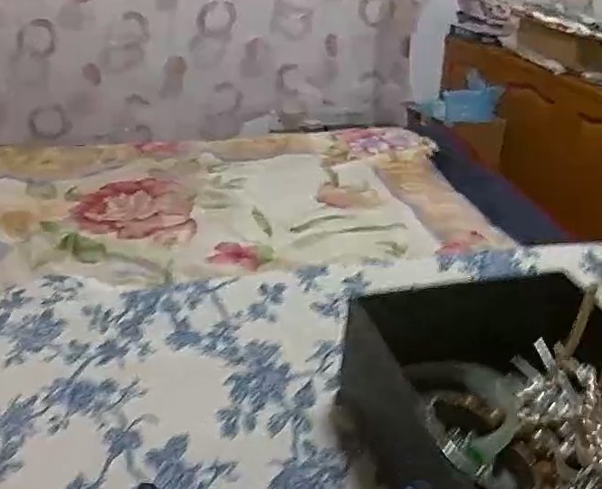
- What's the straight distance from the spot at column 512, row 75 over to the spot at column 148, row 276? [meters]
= 1.612
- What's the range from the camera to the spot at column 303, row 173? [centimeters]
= 128.3
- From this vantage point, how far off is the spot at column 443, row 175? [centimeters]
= 133.5
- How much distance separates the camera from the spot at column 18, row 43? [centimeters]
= 173.1
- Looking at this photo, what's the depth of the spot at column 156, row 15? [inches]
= 73.5
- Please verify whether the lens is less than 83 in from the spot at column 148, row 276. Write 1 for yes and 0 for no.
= 1
